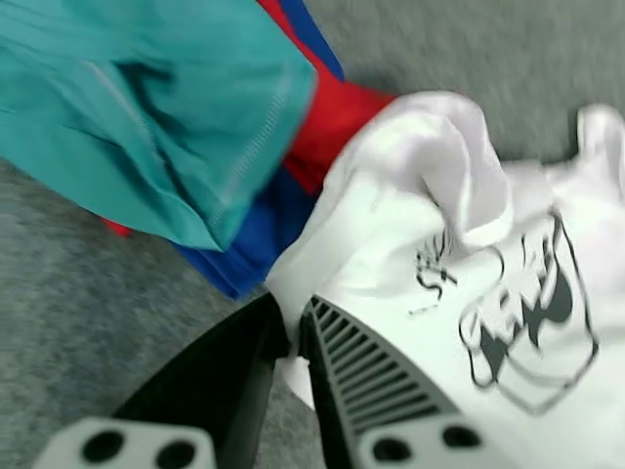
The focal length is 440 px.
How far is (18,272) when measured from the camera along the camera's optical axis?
24.2cm

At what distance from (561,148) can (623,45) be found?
0.332 ft

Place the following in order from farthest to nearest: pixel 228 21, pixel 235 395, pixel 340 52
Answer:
pixel 340 52 > pixel 228 21 > pixel 235 395

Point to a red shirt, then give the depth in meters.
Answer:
(327,122), 0.241 meters

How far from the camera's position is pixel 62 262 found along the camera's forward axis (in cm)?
24.7

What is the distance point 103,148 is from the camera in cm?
23.2

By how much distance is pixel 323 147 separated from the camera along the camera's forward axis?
24.1 cm

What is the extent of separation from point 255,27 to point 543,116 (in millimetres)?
206

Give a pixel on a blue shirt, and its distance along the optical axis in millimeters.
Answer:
(239, 249), 256 millimeters

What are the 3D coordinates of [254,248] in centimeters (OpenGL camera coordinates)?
(-2.9, -1.1, -25.8)

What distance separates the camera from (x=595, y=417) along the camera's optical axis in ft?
0.703

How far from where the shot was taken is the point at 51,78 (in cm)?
23.8

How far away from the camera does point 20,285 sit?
0.791ft

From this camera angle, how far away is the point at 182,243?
0.239 meters

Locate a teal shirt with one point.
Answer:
(147, 116)

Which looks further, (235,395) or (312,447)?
(312,447)

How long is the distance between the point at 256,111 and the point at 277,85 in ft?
0.058

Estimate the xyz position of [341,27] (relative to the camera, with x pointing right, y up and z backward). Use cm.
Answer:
(2.5, 13.4, -29.5)

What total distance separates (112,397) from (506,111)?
30.0 centimetres

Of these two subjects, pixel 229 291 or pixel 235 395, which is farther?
pixel 229 291
